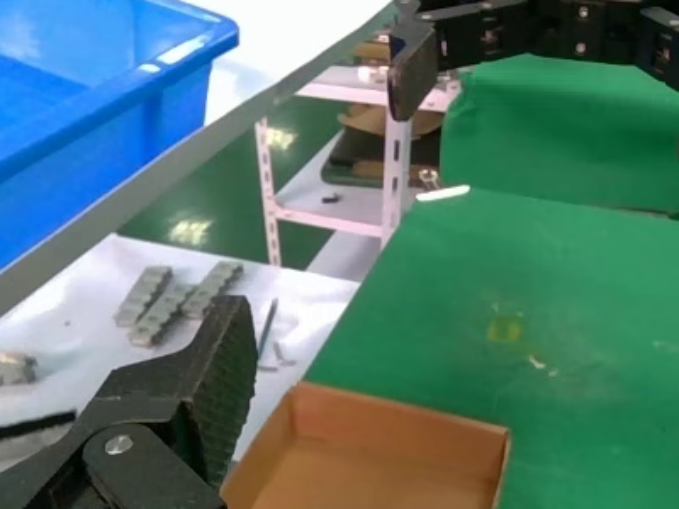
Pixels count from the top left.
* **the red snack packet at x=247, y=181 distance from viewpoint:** not found
